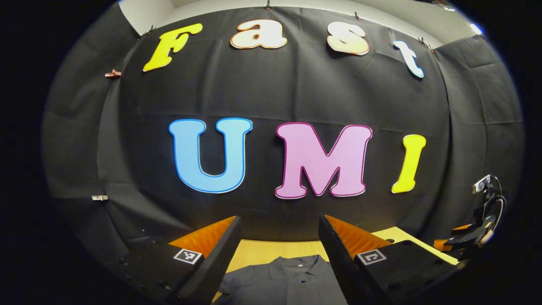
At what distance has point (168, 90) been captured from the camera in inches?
21.10

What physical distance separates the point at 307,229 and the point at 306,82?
27.19 inches

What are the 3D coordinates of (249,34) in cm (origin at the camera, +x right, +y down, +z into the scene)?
(-10.8, -58.8, 53.6)

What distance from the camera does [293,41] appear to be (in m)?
0.531

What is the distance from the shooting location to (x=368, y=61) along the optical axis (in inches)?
19.58

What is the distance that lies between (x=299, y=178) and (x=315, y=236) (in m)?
0.364

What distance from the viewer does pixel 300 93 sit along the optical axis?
1.786ft

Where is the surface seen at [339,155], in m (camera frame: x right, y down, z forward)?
(0.249, 0.015, 0.552)

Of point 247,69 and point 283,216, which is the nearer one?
point 247,69

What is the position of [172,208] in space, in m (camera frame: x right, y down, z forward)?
(-0.484, 0.315, 0.643)

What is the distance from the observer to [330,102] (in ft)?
1.763

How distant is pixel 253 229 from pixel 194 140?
493mm

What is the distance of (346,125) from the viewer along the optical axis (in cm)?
53.9

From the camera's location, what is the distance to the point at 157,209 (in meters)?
0.639

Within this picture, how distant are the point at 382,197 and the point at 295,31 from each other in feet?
3.055

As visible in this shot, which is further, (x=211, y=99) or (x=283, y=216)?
(x=283, y=216)

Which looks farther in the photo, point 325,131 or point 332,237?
point 325,131

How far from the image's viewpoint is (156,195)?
61.8 cm

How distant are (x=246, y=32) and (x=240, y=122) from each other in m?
0.491

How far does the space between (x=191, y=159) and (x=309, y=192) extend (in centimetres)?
47.1

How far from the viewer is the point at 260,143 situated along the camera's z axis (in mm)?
566

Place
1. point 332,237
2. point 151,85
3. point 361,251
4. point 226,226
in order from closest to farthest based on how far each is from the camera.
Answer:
1. point 361,251
2. point 332,237
3. point 226,226
4. point 151,85

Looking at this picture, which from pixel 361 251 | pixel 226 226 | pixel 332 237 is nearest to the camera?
pixel 361 251
